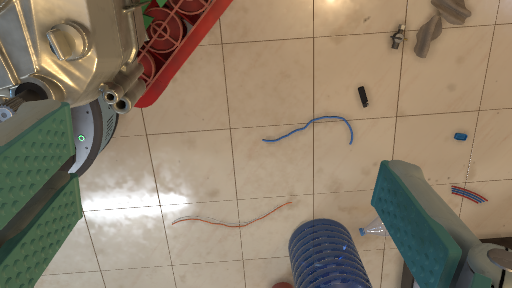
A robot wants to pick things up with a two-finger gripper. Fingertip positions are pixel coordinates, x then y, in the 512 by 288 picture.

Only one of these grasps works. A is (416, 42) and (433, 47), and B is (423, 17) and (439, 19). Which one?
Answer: A

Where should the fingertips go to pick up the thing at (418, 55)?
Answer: [[411, 34], [435, 38]]

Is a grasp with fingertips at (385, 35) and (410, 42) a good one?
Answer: Yes

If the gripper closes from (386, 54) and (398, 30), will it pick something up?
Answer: No

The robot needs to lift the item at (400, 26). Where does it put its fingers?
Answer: [[386, 40], [407, 33]]

